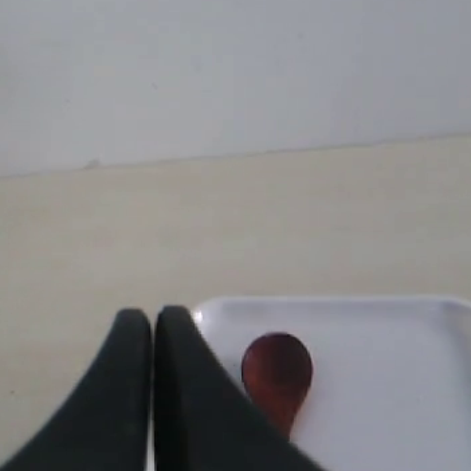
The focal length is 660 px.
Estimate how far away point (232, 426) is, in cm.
7.8
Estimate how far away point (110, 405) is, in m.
0.082
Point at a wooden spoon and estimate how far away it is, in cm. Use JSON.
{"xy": [278, 379], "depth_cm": 38.7}
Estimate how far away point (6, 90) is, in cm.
70.3
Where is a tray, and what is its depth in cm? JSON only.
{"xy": [400, 448], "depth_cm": 34.9}
